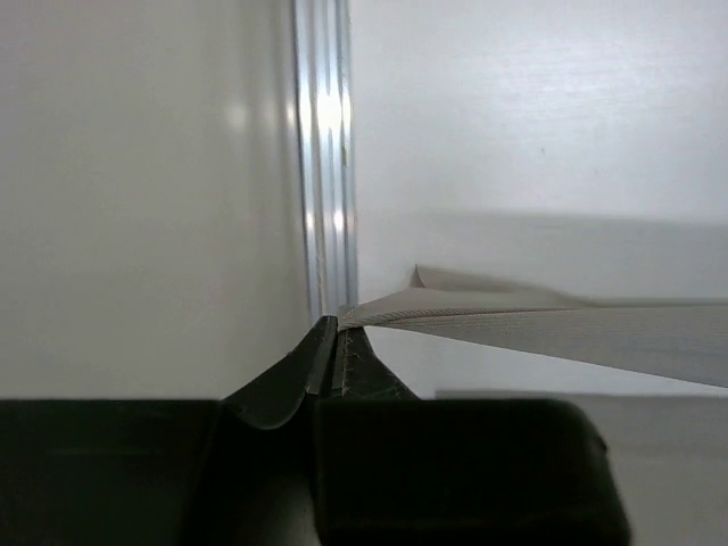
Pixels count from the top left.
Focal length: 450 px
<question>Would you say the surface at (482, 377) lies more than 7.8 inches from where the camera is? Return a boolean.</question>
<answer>true</answer>
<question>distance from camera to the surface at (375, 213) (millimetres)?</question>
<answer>392 millimetres</answer>
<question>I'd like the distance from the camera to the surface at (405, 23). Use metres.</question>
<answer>0.364 metres</answer>
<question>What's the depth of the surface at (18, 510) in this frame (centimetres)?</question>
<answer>3.0 centimetres</answer>
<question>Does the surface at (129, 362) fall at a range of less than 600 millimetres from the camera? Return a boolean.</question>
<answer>true</answer>
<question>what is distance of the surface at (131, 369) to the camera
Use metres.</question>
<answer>0.362 metres</answer>
